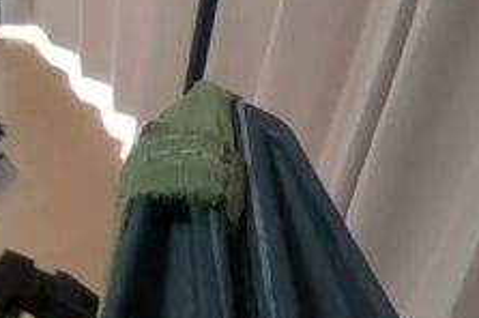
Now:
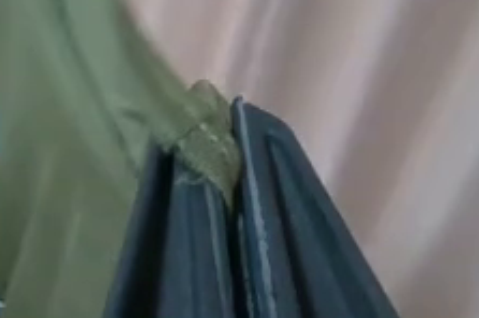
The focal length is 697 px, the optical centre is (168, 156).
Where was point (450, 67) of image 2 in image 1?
out of view
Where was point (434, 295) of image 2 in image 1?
out of view
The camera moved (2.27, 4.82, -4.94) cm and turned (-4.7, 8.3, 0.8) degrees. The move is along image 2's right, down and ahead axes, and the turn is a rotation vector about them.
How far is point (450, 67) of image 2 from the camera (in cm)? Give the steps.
In image 1: out of view, so can't triangulate
Depth ≈ 83.4 cm
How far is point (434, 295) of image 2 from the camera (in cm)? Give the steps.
In image 1: out of view, so can't triangulate
Depth ≈ 101.0 cm
